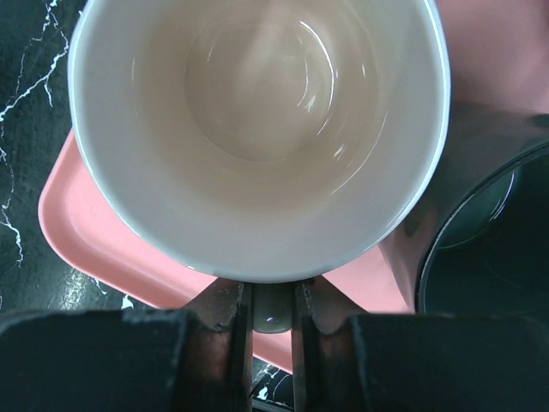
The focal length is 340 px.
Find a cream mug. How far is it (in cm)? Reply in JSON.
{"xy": [262, 136], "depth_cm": 15.4}
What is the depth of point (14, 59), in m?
0.152
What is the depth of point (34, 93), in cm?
15.8
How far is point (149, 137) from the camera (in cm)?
10.6
